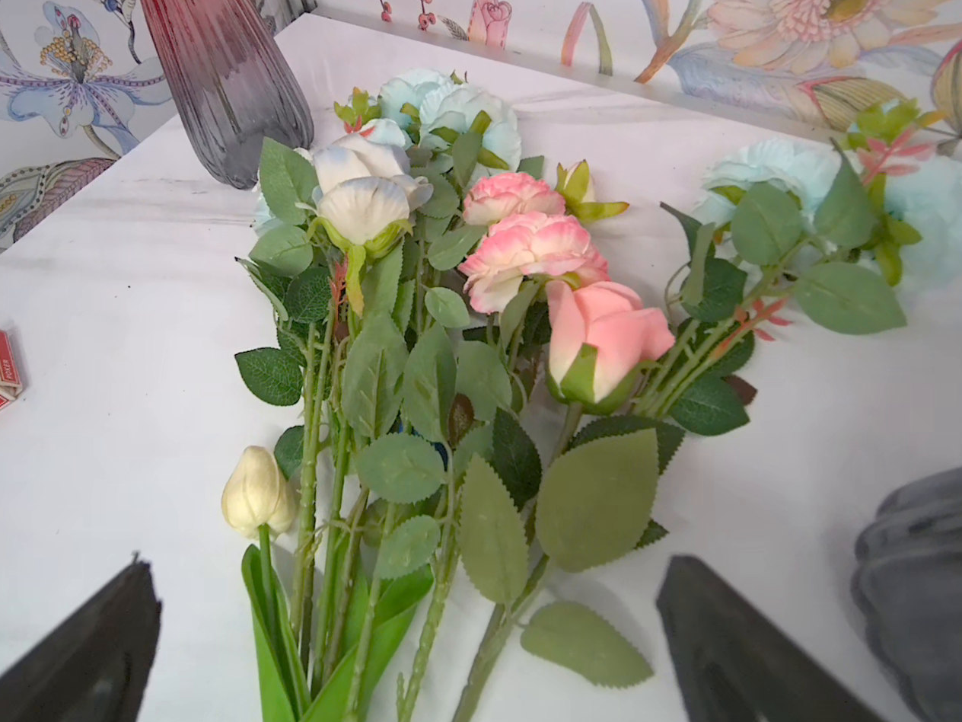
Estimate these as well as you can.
Is the closest approach of the TCP's axis to the pink rose seen at (532, 244) within 5 centimetres? -> No
What two moves in the plane normal to the approach direction would put the TCP in line with the large leaf seen at (568, 634) in cm? -> The horizontal and vertical correction to target the large leaf seen at (568, 634) is 6.7 centimetres to the right and 12.1 centimetres down.
Project the fingertip-to-pink rose seen at (532, 244) vector onto the approach axis: how long is it in cm? -> Ignoring sideways offset, the pink rose seen at (532, 244) is ahead of the fingertips along the gripper's axis by 18.2 centimetres.
